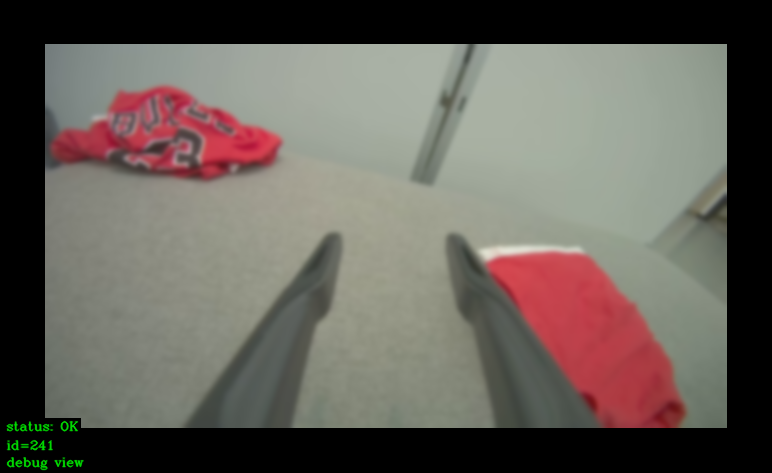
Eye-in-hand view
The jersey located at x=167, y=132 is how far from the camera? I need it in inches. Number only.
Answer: 11.1
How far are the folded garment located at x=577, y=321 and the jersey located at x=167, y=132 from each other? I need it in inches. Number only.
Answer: 17.6
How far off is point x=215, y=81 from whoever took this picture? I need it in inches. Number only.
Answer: 23.6
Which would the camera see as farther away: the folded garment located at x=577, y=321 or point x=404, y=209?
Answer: point x=404, y=209
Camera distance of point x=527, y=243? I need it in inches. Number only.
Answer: 14.7
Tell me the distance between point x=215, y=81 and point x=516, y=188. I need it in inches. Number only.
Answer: 34.3
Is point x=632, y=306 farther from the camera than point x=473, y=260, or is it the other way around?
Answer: point x=632, y=306
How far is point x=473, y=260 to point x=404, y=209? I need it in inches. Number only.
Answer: 10.8
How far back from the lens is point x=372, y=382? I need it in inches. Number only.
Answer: 6.8
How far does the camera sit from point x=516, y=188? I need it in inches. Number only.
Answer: 32.0
